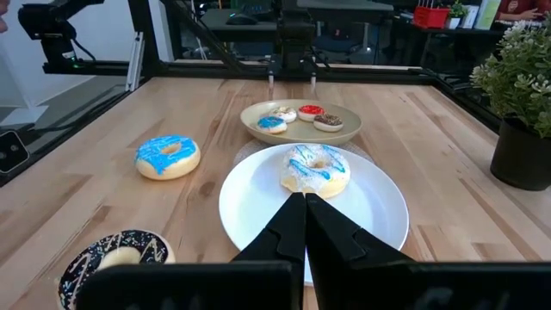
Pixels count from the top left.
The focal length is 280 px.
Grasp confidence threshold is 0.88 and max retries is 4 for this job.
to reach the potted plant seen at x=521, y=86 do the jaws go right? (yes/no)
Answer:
yes
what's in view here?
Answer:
donuts, two plates, potted plants, wooden table, black gripper
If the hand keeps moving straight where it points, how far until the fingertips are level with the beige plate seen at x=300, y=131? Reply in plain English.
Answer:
The forward offset of the beige plate seen at x=300, y=131 from the gripper's fingertips along the tool axis is 35.4cm.
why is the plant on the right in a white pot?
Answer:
The pot on the right is actually black, not white.
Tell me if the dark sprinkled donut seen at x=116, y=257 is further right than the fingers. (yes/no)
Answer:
no
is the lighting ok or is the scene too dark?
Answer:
bright enough, tabletop clearly lit
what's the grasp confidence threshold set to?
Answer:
0.88
